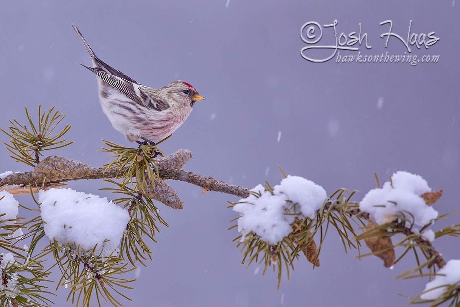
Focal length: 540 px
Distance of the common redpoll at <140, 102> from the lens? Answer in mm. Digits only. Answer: 421
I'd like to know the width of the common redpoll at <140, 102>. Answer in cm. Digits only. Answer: 4.2
